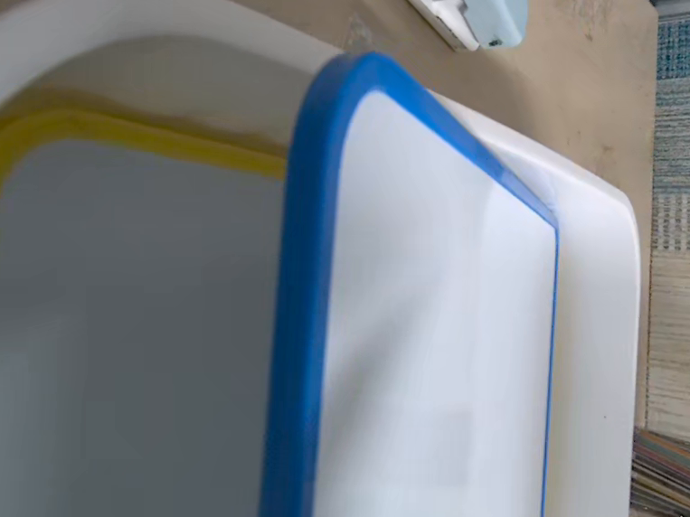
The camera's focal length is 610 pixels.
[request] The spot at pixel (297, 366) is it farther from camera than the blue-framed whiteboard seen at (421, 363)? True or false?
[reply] false
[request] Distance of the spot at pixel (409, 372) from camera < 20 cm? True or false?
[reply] true
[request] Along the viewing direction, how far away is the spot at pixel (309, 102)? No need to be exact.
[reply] approximately 9 cm
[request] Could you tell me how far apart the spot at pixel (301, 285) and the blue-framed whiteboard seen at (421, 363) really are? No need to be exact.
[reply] approximately 5 cm
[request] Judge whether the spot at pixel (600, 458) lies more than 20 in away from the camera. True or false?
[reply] false
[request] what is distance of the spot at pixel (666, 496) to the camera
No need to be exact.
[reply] approximately 54 cm
